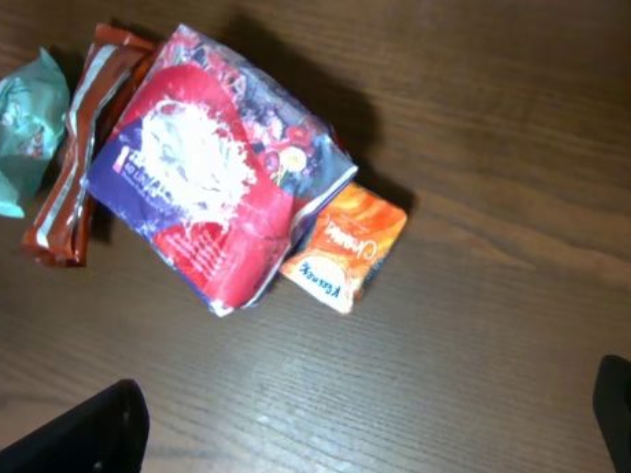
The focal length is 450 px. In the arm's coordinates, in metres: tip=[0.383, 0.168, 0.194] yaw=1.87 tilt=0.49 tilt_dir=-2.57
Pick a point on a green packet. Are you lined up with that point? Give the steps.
Green packet: at (8, 136)
Going straight down, the gripper lands at: (401, 310)
Gap right in the picture: about -0.266 m
Gap up in the picture: about 0.115 m
Picture right, in the arm's axes = (cos(yaw), sin(yaw)) = (cos(1.87), sin(1.87)) = (-0.295, 0.956)
Picture up, in the arm's axes = (-sin(yaw), cos(yaw)) = (-0.956, -0.295)
Move = gap right * picture right + gap up * picture up = -0.266 * (-0.295, 0.956) + 0.115 * (-0.956, -0.295) = (-0.031, -0.288) m
New position = tip + move = (0.383, 0.168) + (-0.031, -0.288) = (0.352, -0.120) m
Distance to move = sqrt((-0.031)^2 + (-0.288)^2) = 0.290 m
Lined up (within 0.02 m)? 0.290 >= 0.02, so no
